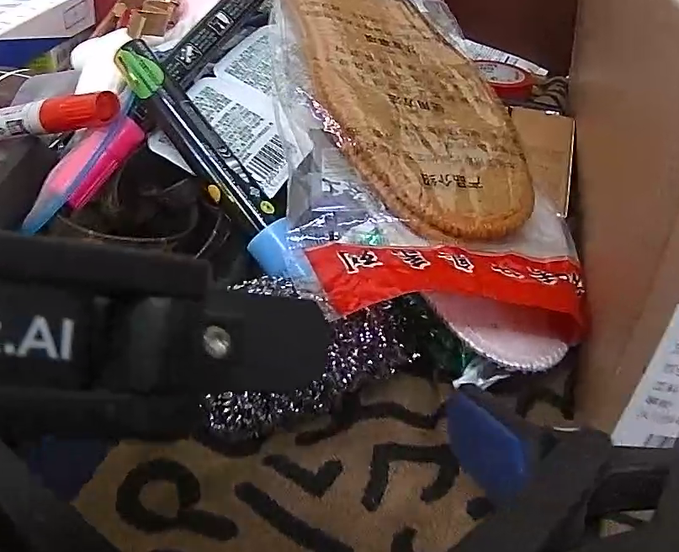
The camera sees the spot at column 69, row 34 at a depth of 40.7 cm.
The range from the camera to the spot at column 358, row 383 is 18.1 cm.
Relative to the camera, the spot at column 310, row 415 sits at a depth of 18.1 cm.
The camera is separated from the spot at column 502, row 30 by 38.9 cm.
The camera is separated from the spot at column 623, row 137 by 16.5 cm.
